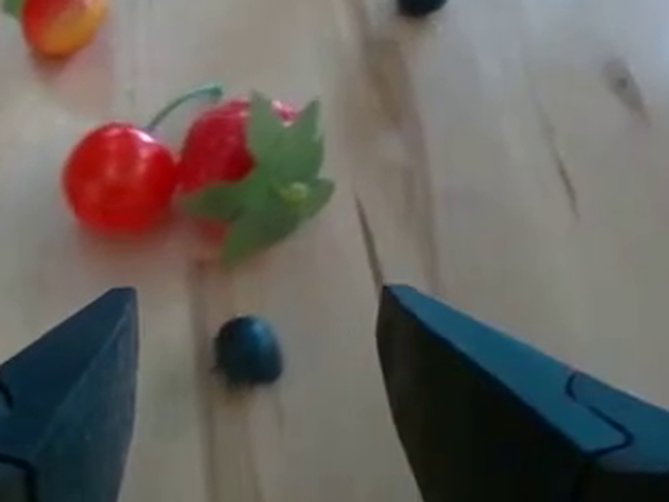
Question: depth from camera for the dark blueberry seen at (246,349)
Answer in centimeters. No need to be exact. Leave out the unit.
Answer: 14

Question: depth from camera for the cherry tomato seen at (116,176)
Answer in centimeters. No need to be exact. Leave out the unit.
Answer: 15

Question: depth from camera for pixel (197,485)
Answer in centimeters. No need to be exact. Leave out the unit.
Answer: 14

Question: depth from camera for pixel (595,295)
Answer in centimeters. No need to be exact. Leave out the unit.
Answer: 18

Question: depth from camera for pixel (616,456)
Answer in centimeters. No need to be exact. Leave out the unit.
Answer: 7

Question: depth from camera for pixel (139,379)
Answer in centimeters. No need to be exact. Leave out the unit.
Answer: 14

